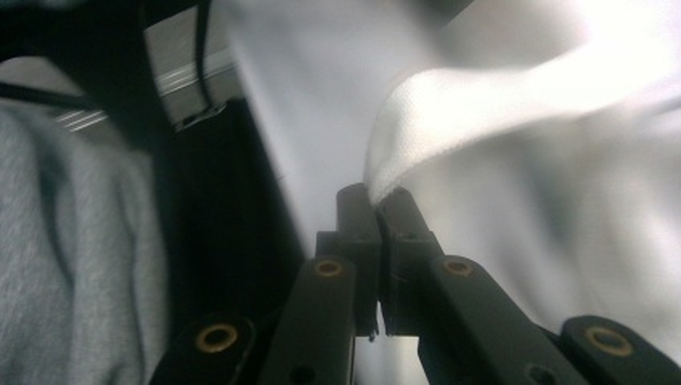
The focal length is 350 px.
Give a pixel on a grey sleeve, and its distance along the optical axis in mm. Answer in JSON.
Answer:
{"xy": [73, 265], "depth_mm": 205}

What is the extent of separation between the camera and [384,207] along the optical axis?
0.095m

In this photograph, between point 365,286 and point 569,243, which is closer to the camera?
point 365,286

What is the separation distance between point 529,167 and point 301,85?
139 millimetres

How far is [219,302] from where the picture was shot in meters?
0.240

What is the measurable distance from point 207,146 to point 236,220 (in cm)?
8.7

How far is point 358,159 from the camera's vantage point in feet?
0.627

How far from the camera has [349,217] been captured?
0.295ft

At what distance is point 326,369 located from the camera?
0.158 feet

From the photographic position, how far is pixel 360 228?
0.277 ft

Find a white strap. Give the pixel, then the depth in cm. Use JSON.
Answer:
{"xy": [482, 103], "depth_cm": 14.6}

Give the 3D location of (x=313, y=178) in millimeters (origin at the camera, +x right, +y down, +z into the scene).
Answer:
(-14, -7, 189)

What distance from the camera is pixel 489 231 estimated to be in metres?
0.166

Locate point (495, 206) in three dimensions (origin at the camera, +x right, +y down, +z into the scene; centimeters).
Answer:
(7.5, 0.7, 16.9)

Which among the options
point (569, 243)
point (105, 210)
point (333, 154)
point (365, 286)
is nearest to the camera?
point (365, 286)

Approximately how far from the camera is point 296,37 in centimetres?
24.2

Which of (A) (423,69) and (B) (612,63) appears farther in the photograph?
(A) (423,69)

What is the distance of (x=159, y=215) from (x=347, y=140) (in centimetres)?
16.4

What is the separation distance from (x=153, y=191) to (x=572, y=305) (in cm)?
28.0
